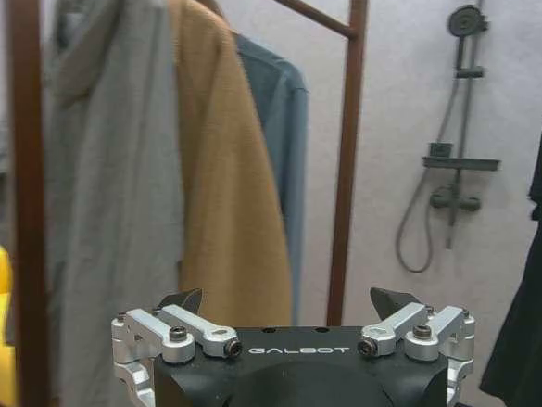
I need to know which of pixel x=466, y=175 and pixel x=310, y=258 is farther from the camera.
Pixel x=310, y=258.
